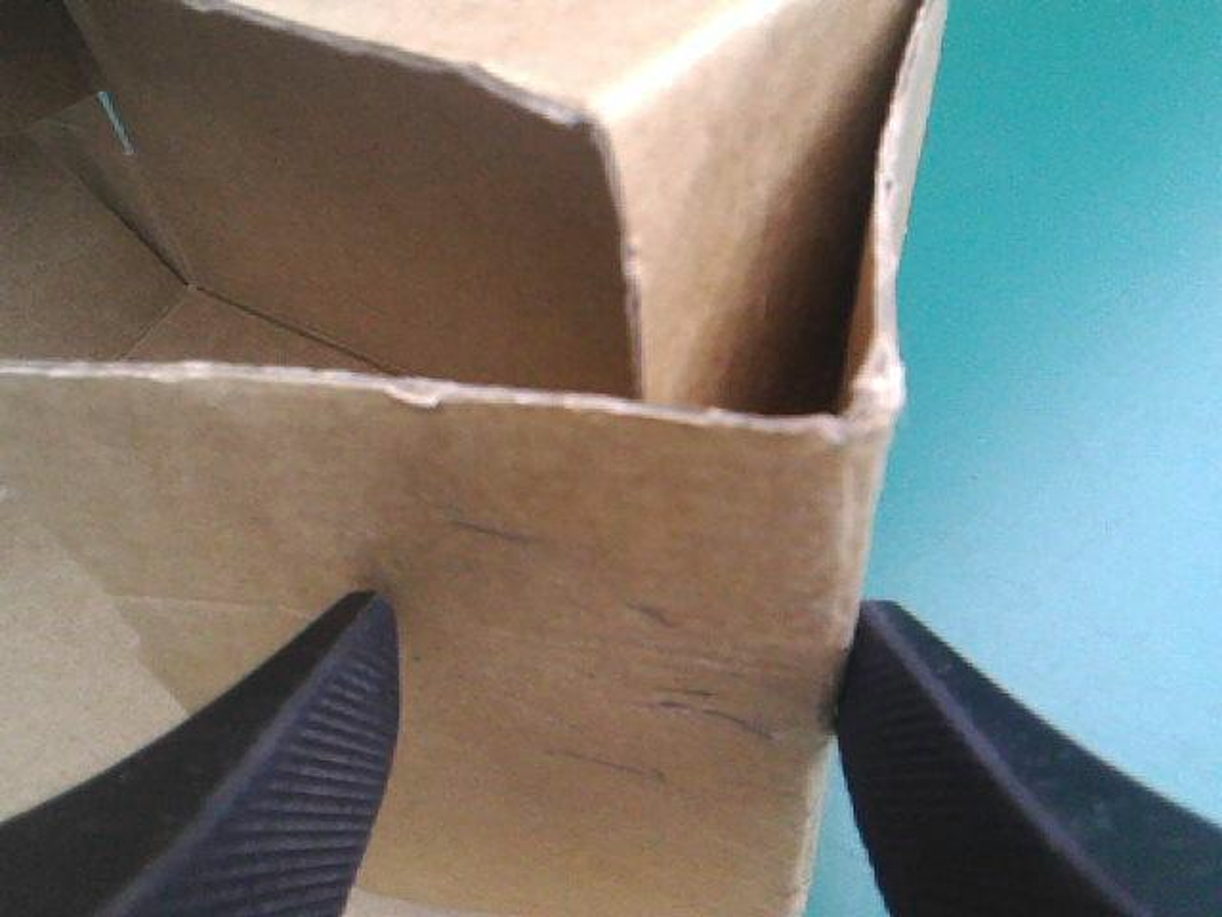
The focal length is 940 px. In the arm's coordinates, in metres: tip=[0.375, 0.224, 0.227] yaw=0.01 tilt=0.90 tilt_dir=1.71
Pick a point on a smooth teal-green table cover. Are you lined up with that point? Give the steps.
Smooth teal-green table cover: at (1051, 530)
Spot straight below the gripper: (619, 662)
Gap right in the image ≈ 0.104 m
Gap up in the image ≈ 0.077 m
Image right, in the arm's axes = (cos(yaw), sin(yaw)) = (cos(0.01), sin(0.01)) = (1.000, 0.010)
Image up, in the arm's axes = (-sin(yaw), cos(yaw)) = (-0.010, 1.000)
Move = gap right × image right + gap up × image up = 0.104 × (1.000, 0.010) + 0.077 × (-0.010, 1.000) = (0.103, 0.078) m
Target = tip + move = (0.375, 0.224) + (0.103, 0.078) = (0.478, 0.302) m
Length of the move = √(0.103² + 0.078²) = 0.129 m
Lined up (within 0.02 m)? 0.129 ≥ 0.02, so no
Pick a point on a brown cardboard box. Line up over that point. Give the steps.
Brown cardboard box: at (652, 549)
Spot straight below the gripper: (619, 662)
Gap right in the image ≈ 0.007 m
Gap up in the image ≈ 0.005 m
Image right, in the arm's axes = (cos(yaw), sin(yaw)) = (cos(0.01), sin(0.01)) = (1.000, 0.010)
Image up, in the arm's axes = (-sin(yaw), cos(yaw)) = (-0.010, 1.000)
Move = gap right × image right + gap up × image up = 0.007 × (1.000, 0.010) + 0.005 × (-0.010, 1.000) = (0.007, 0.005) m
Target = tip + move = (0.375, 0.224) + (0.007, 0.005) = (0.382, 0.229) m
Length of the move = √(0.007² + 0.005²) = 0.009 m
Lined up before the move (within 0.02 m)? 0.009 < 0.02, so yes
